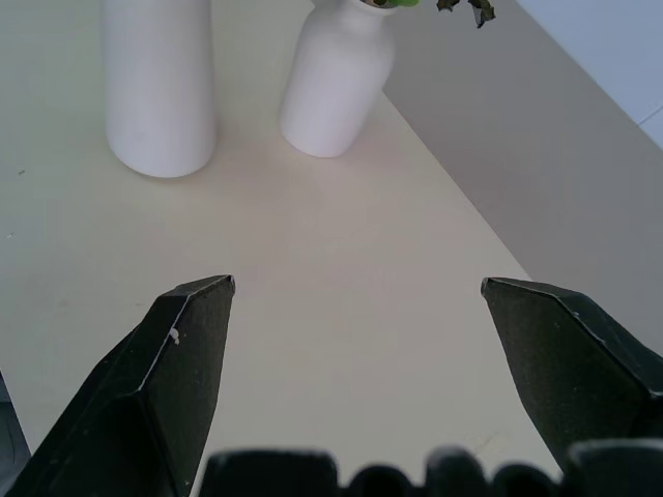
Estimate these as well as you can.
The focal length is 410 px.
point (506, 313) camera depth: 9.2 cm
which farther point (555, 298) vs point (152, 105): Point (152, 105)
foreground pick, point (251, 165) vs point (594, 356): Point (594, 356)
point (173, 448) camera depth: 6.5 cm
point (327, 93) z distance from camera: 33.0 cm
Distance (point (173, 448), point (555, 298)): 7.1 cm
